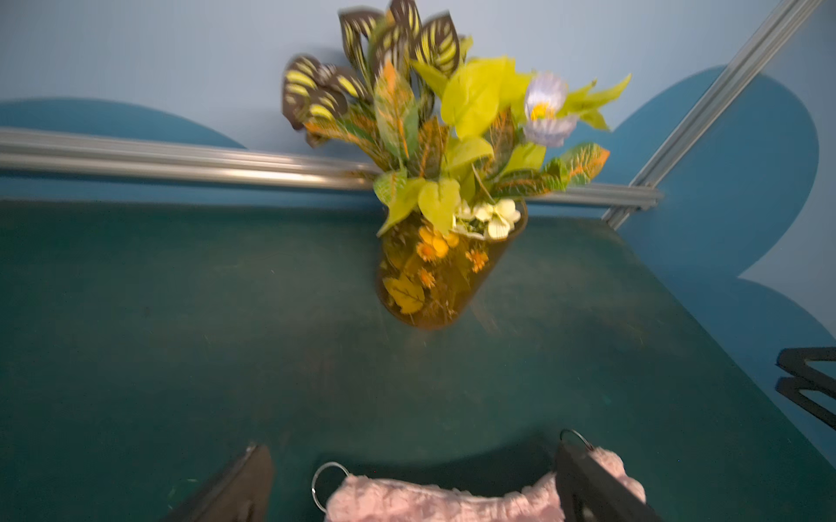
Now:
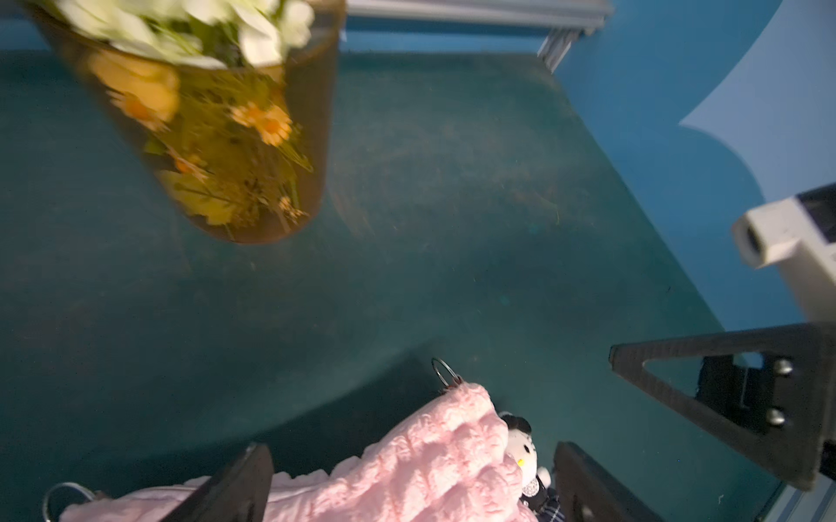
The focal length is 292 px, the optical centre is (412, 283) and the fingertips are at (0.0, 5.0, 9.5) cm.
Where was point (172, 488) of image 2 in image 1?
[400, 481]
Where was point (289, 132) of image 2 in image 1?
[483, 265]
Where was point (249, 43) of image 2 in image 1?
[492, 227]
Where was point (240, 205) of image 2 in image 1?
[422, 302]
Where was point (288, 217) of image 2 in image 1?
[448, 314]
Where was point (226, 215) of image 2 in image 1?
[412, 308]
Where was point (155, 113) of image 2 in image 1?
[436, 253]
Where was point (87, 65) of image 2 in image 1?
[418, 232]
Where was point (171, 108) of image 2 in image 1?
[445, 252]
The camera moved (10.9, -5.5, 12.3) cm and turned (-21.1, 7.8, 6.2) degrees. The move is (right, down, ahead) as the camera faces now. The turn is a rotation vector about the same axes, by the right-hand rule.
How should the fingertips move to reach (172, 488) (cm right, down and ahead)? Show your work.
In image 1: (400, 481)
Lens distortion: small
With the camera's turn undone = (400, 481) rotated by (21.1, -7.8, -6.2) degrees = (377, 354)
Disparity in x = 377 - 172 = 205 px
Pixels from centre = 377 - 412 = -35 px
Depth = (focal length * move right - pixels from centre * move ahead) / disparity = (292 * 10.9 - (-35) * 12.3) / 205 = (3182.8 - (-430.5)) / 205 = 3613.3 / 205 = 17.6 cm
Right of the camera: about -14.5 cm
Down from the camera: about 11.5 cm
Offset = (right, down, depth) - fingertips = (-14.5, 11.5, 17.6) - (0.0, 5.0, 9.5) = (-14.5, 6.5, 8.1) cm
Between the fingers? no
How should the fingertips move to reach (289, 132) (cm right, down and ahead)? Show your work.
In image 1: (483, 265)
Lens distortion: small
With the camera's turn undone = (483, 265) rotated by (21.1, -7.8, -6.2) degrees = (438, 145)
Disparity in x = 438 - 289 = 149 px
Pixels from centre = 438 - 412 = 26 px
Depth = (focal length * move right - pixels from centre * move ahead) / disparity = (292 * 10.9 - 26 * 12.3) / 149 = (3182.8 - 319.8) / 149 = 2863 / 149 = 19.2 cm
Right of the camera: about -8.1 cm
Down from the camera: about -9.3 cm
Offset = (right, down, depth) - fingertips = (-8.1, -9.3, 19.2) - (0.0, 5.0, 9.5) = (-8.1, -14.3, 9.7) cm
Between the fingers? no
